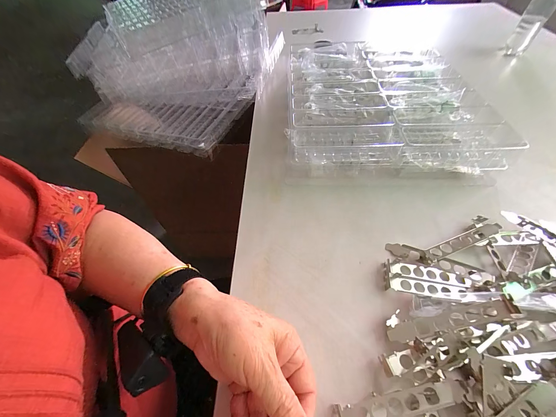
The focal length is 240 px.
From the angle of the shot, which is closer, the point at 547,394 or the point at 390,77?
the point at 547,394

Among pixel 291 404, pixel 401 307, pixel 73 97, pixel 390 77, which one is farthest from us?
pixel 73 97

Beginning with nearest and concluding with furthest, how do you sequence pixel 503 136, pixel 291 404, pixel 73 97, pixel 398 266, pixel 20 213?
pixel 291 404
pixel 20 213
pixel 398 266
pixel 503 136
pixel 73 97

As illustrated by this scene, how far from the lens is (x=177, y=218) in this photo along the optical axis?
0.799 metres

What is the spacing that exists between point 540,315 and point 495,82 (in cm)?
72.9

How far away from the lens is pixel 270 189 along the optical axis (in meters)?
0.406

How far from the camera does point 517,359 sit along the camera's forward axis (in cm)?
22.7

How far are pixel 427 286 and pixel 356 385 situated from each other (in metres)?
0.137

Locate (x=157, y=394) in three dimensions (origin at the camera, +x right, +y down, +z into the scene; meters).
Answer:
(-0.140, 0.216, 0.279)

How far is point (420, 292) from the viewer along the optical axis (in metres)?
0.279

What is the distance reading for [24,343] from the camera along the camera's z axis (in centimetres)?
15.4

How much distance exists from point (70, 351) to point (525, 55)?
102.9 cm

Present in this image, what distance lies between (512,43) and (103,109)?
1.078 m

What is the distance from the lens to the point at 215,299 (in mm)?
216

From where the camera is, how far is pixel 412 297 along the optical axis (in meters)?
0.275

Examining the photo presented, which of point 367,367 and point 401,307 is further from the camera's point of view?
point 401,307

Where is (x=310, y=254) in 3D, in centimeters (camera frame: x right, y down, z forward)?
(4.4, 6.3, 32.3)

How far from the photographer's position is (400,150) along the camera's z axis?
0.369 m

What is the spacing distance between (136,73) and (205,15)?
21.1 cm

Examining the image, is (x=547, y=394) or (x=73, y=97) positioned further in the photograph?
(x=73, y=97)

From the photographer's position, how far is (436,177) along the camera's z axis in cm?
39.4

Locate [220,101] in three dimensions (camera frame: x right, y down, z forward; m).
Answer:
(-0.149, -0.278, 0.625)

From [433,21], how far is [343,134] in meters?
0.831
